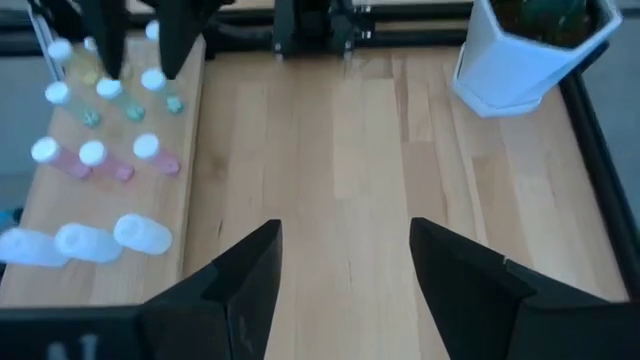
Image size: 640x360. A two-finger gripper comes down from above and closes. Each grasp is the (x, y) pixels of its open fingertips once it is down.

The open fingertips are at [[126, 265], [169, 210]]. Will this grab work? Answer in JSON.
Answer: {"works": true}

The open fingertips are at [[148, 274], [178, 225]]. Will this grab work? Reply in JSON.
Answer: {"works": false, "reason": "misses"}

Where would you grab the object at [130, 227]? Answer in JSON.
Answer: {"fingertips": [[131, 259], [157, 211]]}

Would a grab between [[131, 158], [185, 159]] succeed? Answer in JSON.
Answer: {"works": true}

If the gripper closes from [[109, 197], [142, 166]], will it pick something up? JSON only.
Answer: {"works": false, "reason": "finger_hits_object"}

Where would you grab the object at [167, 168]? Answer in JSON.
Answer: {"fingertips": [[143, 172], [175, 142]]}

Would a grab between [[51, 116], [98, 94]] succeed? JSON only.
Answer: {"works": true}

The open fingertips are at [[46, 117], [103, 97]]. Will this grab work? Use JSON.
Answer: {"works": true}

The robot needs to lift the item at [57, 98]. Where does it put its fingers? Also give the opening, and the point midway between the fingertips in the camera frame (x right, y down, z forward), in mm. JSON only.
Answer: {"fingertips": [[59, 119], [89, 93]], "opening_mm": 48, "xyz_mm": [-307, -90, 401]}

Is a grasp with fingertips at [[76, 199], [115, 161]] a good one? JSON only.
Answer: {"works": false, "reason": "finger_hits_object"}

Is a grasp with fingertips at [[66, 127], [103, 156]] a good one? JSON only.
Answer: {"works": false, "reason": "finger_hits_object"}

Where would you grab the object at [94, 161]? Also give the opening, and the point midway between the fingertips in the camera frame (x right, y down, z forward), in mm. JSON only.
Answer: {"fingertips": [[93, 180], [122, 147]], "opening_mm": 48, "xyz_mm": [-242, -17, 368]}

